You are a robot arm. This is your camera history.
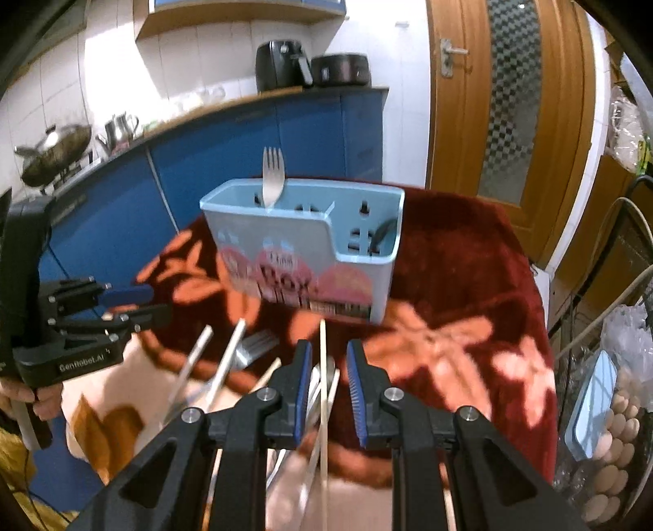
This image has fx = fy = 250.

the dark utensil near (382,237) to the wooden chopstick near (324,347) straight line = 11.9 centimetres
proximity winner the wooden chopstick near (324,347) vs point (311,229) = point (311,229)
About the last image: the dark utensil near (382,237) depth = 23.9 centimetres
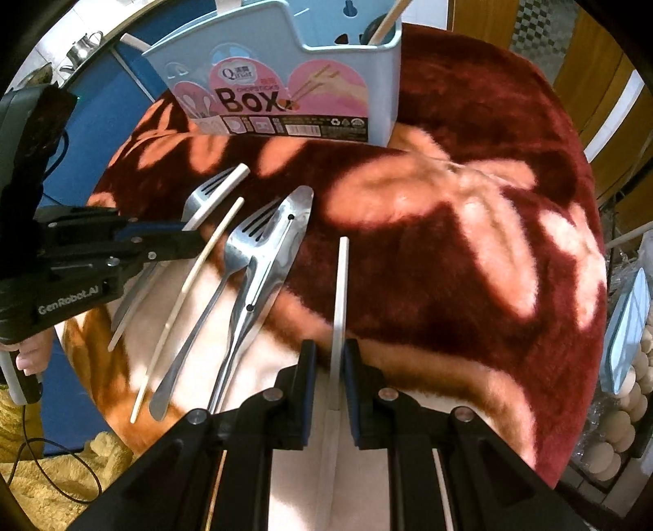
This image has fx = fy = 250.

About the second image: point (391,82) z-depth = 11.3 centimetres
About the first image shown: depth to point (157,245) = 63.5 centimetres
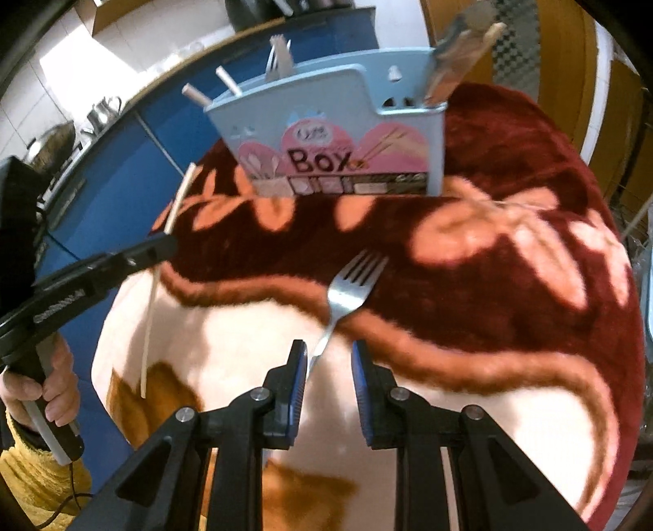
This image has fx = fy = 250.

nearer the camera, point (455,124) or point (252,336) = point (252,336)
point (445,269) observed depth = 14.8 centimetres
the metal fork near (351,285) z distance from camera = 15.3 centimetres
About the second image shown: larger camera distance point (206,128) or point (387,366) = point (206,128)
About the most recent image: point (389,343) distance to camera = 13.7 centimetres
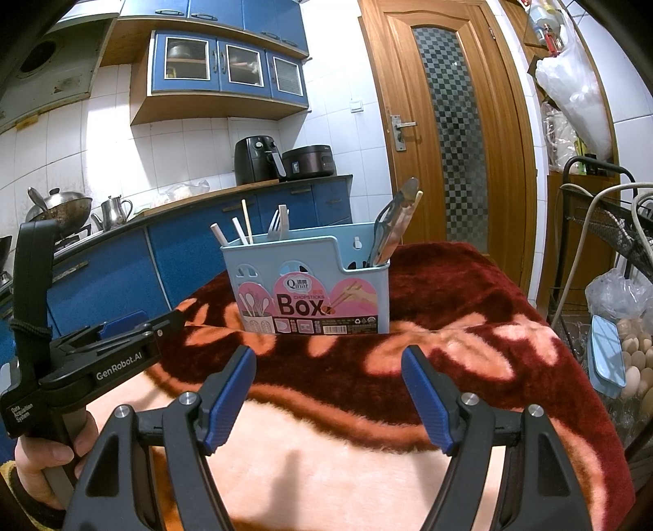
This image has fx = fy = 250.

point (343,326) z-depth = 27.6 centimetres
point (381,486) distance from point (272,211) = 103.6 centimetres
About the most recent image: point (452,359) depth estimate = 20.2 centimetres
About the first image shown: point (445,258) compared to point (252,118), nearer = point (445,258)
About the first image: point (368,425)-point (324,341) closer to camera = point (368,425)
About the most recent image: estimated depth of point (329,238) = 23.7 centimetres
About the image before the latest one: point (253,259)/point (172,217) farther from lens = point (253,259)
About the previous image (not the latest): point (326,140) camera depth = 16.2 centimetres
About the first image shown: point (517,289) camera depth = 23.7 centimetres
